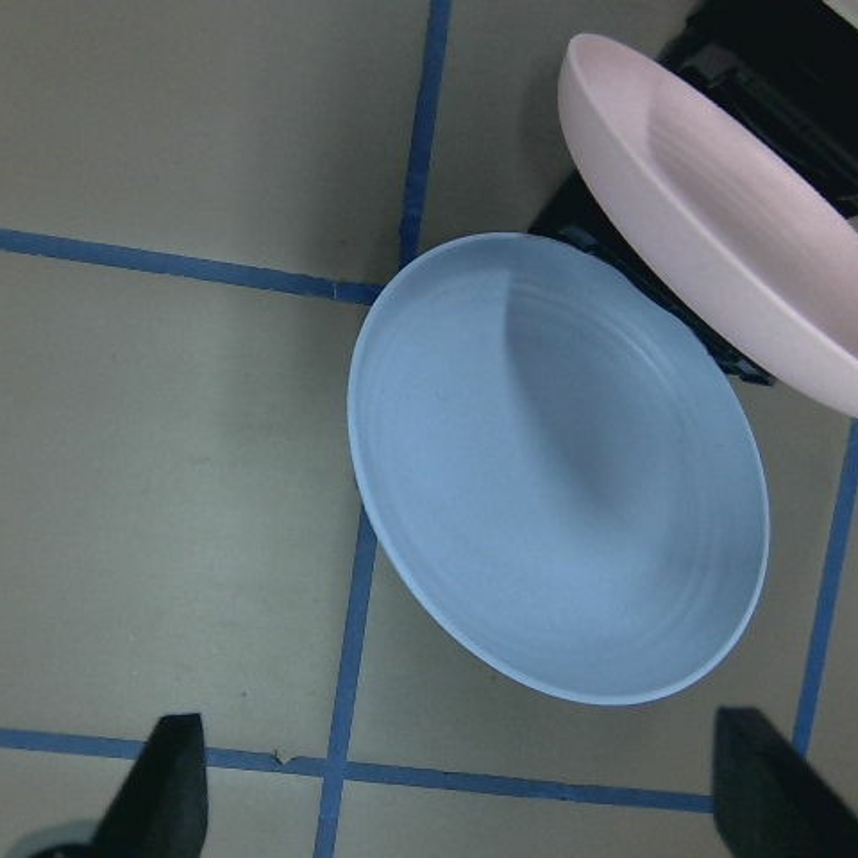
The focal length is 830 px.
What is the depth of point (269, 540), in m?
0.407
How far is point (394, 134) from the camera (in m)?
0.392
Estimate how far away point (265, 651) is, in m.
0.412
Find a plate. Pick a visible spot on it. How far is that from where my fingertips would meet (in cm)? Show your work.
Where the fingertips would meet: pixel (453, 729), depth ≈ 16.0 cm
Plate: pixel (560, 481), depth ≈ 37.1 cm
Ahead = object depth - fingertip depth = 37.1 - 16.0 = 21.1 cm
Right of the fingertips ≈ 6.4 cm
Down from the fingertips ≈ -3.5 cm
Distance = √(ahead² + right² + down²) = √(21.1² + 6.4² + (-3.5)²) = 22.3 cm
